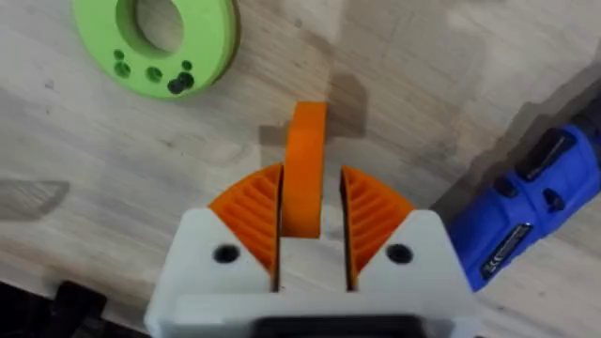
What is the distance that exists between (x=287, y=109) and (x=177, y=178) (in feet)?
0.342

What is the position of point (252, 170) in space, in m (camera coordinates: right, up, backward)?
(-0.039, -0.005, -0.255)

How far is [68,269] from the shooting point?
0.325 metres

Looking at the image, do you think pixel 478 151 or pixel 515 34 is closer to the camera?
pixel 515 34

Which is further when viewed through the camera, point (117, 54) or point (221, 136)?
point (221, 136)

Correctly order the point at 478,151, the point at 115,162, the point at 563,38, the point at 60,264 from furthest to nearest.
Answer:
the point at 60,264
the point at 115,162
the point at 478,151
the point at 563,38

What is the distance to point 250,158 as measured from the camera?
0.821ft

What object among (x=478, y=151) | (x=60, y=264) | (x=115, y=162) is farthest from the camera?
(x=60, y=264)

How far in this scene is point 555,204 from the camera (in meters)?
0.203

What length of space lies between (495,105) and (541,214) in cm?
7.2

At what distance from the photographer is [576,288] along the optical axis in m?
0.290

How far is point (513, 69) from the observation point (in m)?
0.207

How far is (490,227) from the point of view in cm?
22.0

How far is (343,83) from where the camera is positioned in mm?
218

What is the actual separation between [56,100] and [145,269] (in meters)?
0.165

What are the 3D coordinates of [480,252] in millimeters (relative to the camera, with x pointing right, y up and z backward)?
(116, -58, -227)

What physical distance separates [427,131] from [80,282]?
34.5cm

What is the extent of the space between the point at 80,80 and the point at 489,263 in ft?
0.982

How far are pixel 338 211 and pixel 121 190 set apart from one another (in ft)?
0.568

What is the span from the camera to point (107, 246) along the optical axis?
30.6 centimetres

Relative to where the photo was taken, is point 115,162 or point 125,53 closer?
point 125,53

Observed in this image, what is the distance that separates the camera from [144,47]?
206mm

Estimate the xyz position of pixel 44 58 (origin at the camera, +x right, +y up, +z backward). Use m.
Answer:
(-0.170, 0.069, -0.224)
